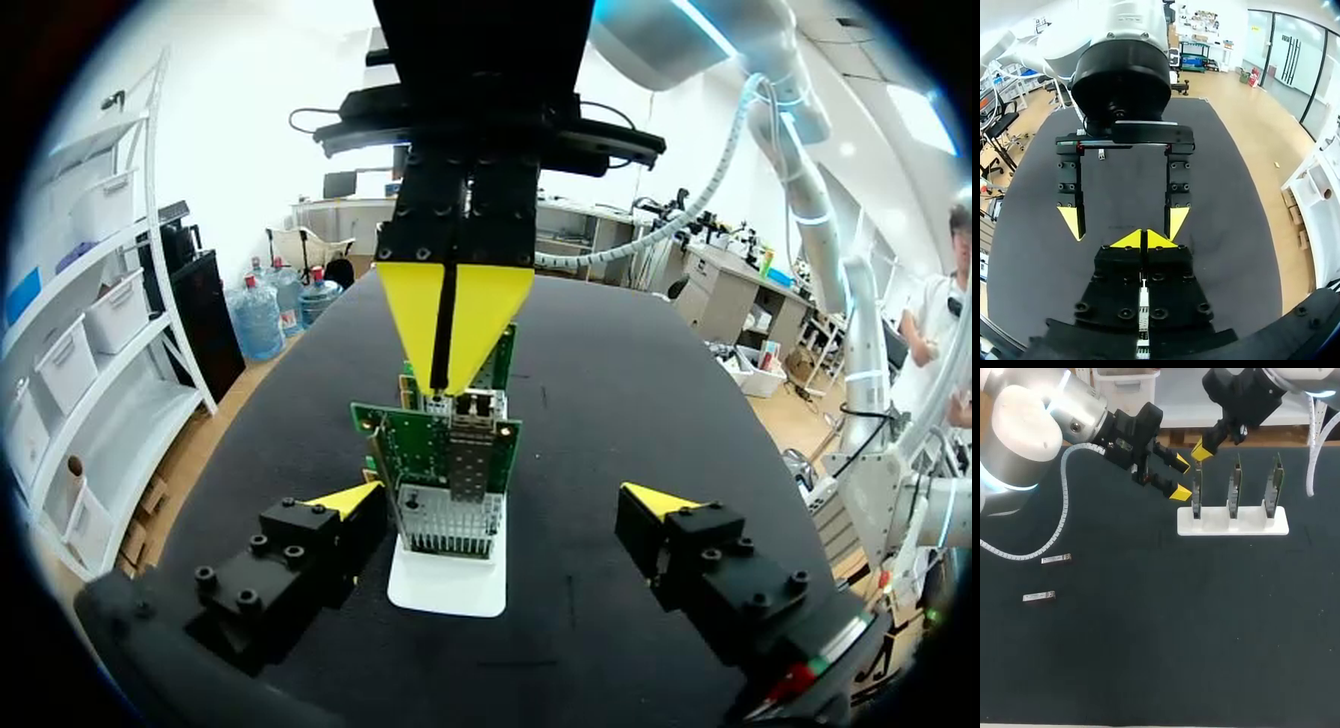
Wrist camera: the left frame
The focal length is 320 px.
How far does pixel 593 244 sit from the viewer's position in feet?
8.212

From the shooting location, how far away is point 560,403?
354 millimetres

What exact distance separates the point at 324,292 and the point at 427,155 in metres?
1.588

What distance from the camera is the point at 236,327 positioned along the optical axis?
1.307 metres

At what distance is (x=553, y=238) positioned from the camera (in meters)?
2.532

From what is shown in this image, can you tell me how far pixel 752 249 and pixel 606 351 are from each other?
2941mm

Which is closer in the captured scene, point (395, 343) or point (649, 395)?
point (649, 395)

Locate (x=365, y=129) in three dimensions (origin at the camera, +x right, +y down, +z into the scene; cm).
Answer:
(-5.4, -9.6, 9.2)

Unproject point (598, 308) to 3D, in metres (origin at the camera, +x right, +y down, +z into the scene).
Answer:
(0.183, -0.118, 0.580)

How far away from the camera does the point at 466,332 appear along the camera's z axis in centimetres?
9.3

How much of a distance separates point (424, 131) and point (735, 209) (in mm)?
3478

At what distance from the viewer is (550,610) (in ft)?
0.571

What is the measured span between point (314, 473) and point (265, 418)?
107 millimetres

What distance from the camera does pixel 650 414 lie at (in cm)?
35.3

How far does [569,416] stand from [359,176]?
3261 millimetres

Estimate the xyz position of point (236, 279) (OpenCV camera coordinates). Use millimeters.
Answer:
(-1808, -623, 1556)

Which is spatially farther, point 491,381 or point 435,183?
point 491,381

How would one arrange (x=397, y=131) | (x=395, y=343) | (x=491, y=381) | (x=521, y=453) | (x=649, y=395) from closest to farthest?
(x=397, y=131)
(x=491, y=381)
(x=521, y=453)
(x=649, y=395)
(x=395, y=343)

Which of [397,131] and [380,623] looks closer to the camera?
[397,131]

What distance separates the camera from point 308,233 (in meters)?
1.545

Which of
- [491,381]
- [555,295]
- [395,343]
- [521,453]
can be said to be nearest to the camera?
[491,381]

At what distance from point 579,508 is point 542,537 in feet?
0.141

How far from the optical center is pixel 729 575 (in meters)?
0.043
